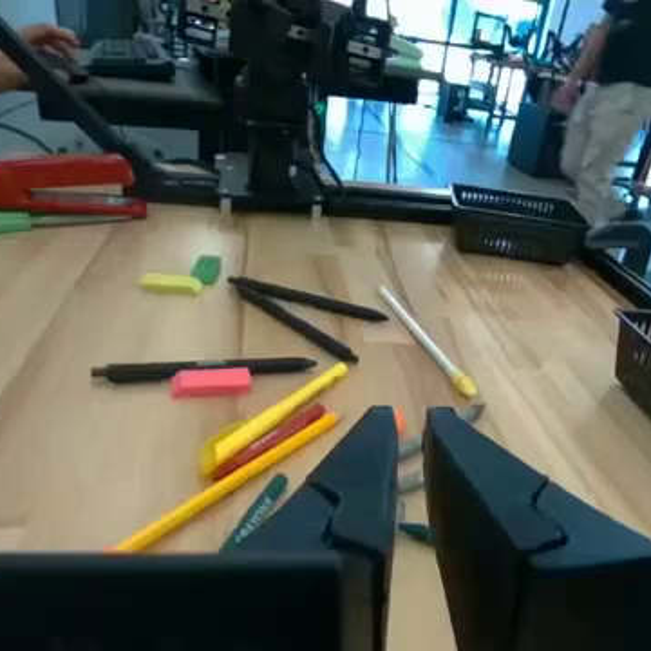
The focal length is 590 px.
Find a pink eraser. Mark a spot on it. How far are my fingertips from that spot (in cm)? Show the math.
Where the fingertips would meet: at (417, 430), depth ≈ 10.9 cm
Pink eraser: at (221, 380), depth ≈ 37.3 cm
Ahead = object depth - fingertip depth = 37.3 - 10.9 = 26.4 cm
Right of the fingertips ≈ -9.8 cm
Down from the fingertips ≈ 1.4 cm
Straight-line distance = √(ahead² + right² + down²) = √(26.4² + (-9.8)² + 1.4²) = 28.2 cm
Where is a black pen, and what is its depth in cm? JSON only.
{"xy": [123, 373], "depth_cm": 36.8}
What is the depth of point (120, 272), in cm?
50.9
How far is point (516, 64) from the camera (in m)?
4.373
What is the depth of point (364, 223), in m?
0.713
